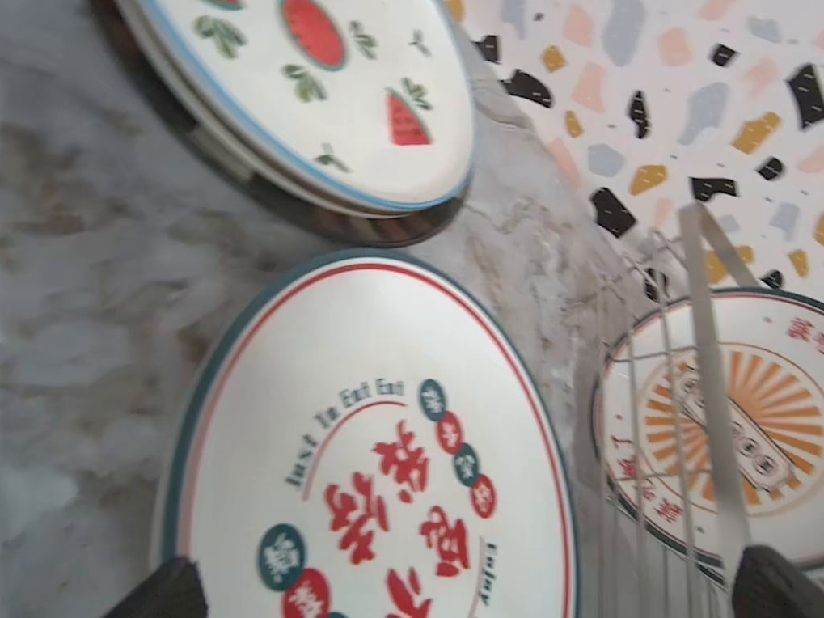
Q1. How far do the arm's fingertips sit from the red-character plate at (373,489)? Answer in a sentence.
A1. The fingertips are 12.5cm from the red-character plate at (373,489).

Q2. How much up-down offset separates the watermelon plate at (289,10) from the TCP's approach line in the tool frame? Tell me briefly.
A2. Roughly 7.8cm up.

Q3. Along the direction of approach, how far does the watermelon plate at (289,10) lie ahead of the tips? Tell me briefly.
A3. 22.4cm forward.

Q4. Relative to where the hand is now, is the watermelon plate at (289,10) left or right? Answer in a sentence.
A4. It's left for the watermelon plate at (289,10).

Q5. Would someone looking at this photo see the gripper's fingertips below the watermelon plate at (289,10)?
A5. Yes.

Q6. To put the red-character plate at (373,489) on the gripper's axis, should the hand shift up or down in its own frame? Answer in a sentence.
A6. In the gripper's own frame, pointing straight at the red-character plate at (373,489) requires the gripper to move down.

